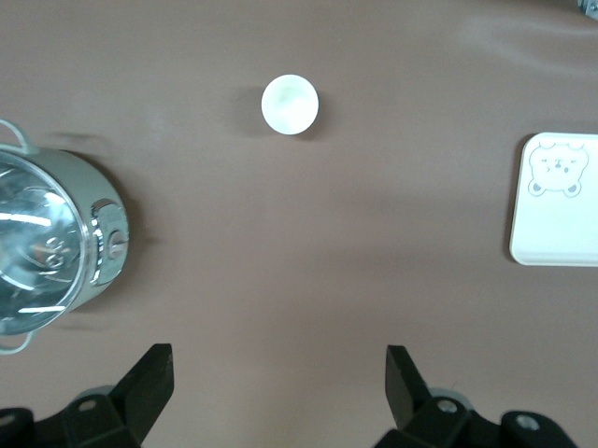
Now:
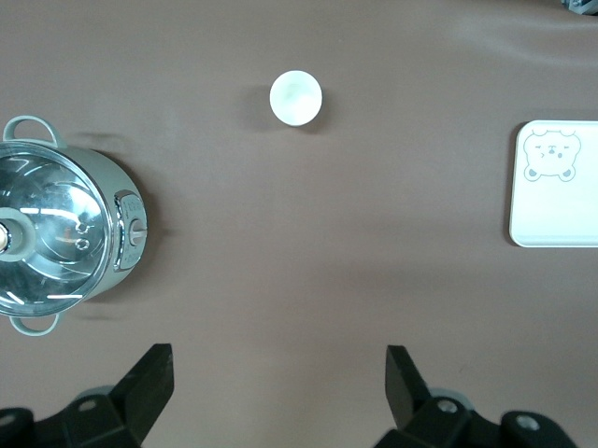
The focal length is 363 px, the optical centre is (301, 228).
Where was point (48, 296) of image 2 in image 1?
[20, 310]
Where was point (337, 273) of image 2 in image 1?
[329, 286]
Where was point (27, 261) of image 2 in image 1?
[2, 272]
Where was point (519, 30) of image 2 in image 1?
[532, 34]
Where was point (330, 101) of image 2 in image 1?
[326, 105]
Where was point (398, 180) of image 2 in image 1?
[396, 192]
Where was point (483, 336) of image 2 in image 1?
[477, 353]
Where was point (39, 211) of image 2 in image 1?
[11, 217]
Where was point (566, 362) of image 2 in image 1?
[560, 380]
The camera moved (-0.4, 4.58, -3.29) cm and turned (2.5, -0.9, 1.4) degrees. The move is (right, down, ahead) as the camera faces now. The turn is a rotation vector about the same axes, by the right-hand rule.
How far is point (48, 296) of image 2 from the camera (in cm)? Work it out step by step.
In image 1: (20, 310)
Lens distortion: small
Corrected for the turn = (20, 310) rotated by (-2.5, 0.9, -1.4) degrees = (28, 333)
Disparity in y = 333 - 296 = 37 px
Pixels from centre = 333 - 228 = 105 px
Depth = (focal length * move down - pixels from centre * move ahead) / disparity = (363 * 4.58 - 105 * (-3.29)) / 37 = (1662.54 - (-345.45)) / 37 = 2007.99 / 37 = 54.3 cm
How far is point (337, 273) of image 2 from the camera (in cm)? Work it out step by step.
In image 1: (329, 286)
Lens distortion: small
Corrected for the turn = (329, 286) rotated by (-2.5, 0.9, -1.4) degrees = (337, 302)
Disparity in y = 302 - 273 = 29 px
Pixels from centre = 302 - 228 = 74 px
Depth = (focal length * move down - pixels from centre * move ahead) / disparity = (363 * 4.58 - 74 * (-3.29)) / 29 = (1662.54 - (-243.46)) / 29 = 1906 / 29 = 65.7 cm
